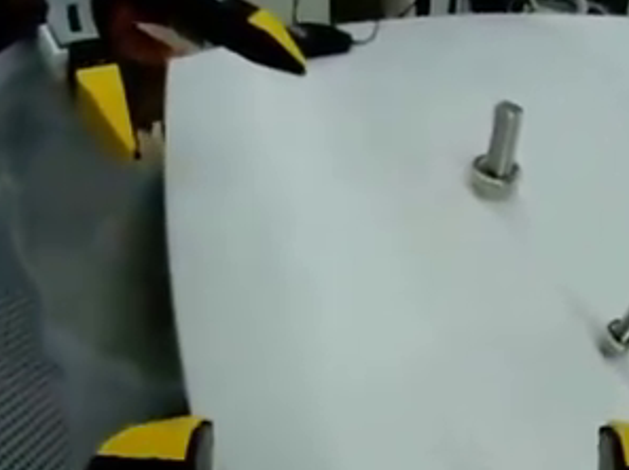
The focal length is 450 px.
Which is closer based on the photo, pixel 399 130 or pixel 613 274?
pixel 613 274

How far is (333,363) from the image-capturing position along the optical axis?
0.714 ft

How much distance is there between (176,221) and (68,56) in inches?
5.40

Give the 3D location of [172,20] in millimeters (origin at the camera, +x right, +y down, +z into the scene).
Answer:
(-105, -150, 283)

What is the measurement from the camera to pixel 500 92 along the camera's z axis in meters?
0.416

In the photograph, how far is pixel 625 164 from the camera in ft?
1.041

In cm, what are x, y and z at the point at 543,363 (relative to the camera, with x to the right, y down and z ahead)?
(11.4, 6.6, 20.1)

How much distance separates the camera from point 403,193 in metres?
0.308

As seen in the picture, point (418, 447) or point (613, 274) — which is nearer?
point (418, 447)

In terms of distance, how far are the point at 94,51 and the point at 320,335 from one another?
210 mm

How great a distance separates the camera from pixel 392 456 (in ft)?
0.587

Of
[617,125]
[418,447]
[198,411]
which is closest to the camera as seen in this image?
[418,447]

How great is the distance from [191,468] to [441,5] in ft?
7.546

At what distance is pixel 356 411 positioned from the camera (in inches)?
7.77

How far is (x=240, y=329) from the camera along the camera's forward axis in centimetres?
23.8

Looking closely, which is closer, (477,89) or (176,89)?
(477,89)

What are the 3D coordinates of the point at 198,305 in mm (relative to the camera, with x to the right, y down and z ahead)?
(-68, 40, 252)

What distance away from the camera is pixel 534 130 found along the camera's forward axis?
1.181ft

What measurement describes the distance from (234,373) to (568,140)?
1.086ft

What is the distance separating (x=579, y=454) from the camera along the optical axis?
163mm

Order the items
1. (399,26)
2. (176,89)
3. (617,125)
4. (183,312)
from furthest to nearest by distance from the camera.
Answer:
(399,26)
(176,89)
(617,125)
(183,312)

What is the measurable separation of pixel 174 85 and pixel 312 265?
33.7 centimetres

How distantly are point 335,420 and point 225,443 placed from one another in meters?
0.053
